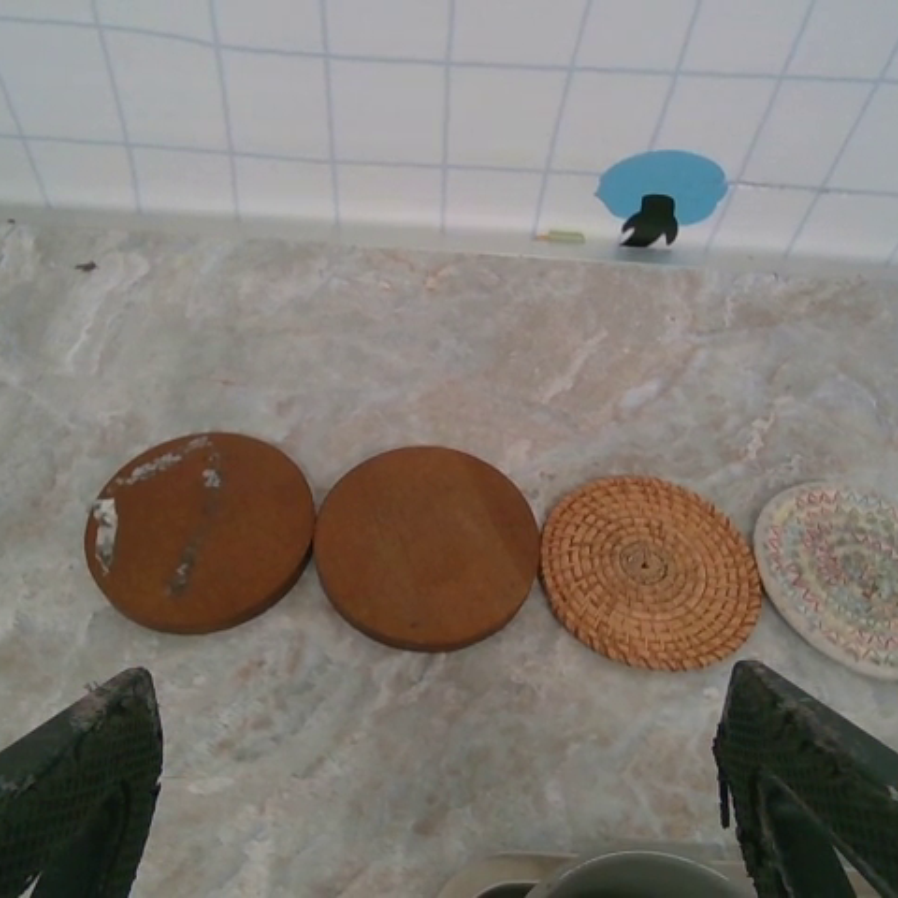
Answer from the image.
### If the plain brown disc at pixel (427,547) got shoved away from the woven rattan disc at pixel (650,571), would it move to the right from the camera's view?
no

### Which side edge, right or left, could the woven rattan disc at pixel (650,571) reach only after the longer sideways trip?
left

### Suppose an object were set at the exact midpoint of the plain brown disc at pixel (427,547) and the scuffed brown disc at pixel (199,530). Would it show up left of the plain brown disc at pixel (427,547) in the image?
yes

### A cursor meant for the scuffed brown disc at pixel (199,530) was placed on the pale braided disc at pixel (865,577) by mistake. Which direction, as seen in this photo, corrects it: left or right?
left

